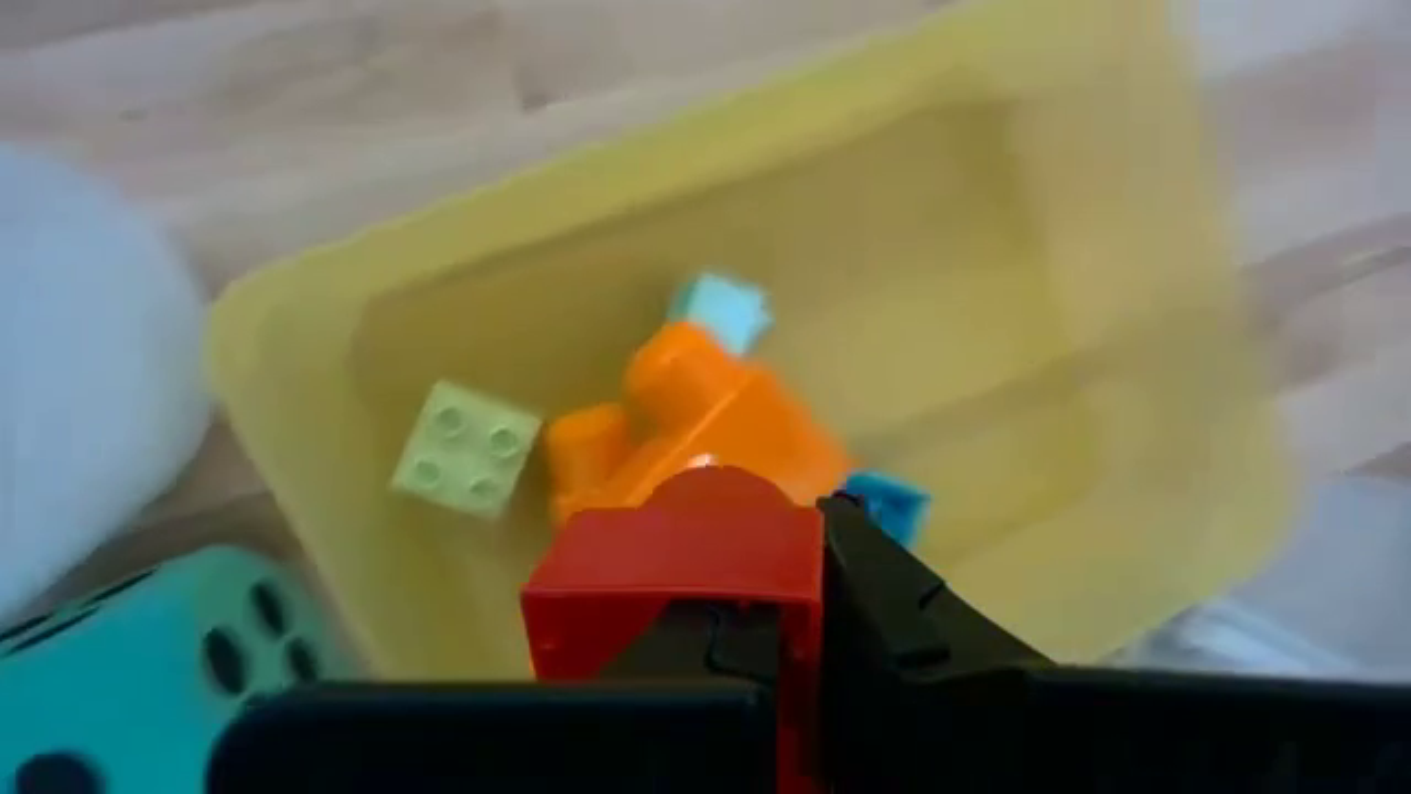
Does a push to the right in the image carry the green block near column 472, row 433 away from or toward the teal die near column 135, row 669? away from
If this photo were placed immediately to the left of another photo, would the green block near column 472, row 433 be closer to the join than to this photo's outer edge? no
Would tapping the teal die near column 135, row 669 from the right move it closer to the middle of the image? no
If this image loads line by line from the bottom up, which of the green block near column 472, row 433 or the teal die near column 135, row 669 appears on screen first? the teal die
